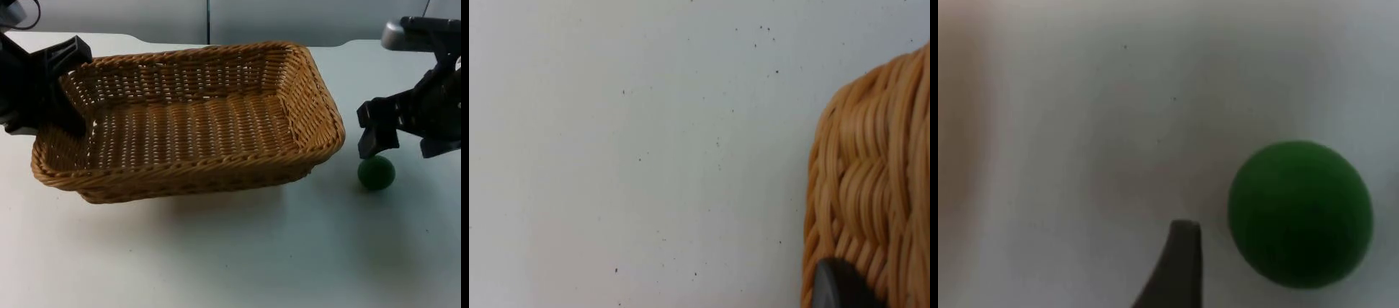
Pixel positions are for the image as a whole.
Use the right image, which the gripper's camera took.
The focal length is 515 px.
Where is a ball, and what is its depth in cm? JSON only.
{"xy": [1298, 216], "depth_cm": 15.0}
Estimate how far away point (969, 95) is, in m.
0.199
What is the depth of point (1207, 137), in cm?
18.8
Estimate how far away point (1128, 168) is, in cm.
19.1
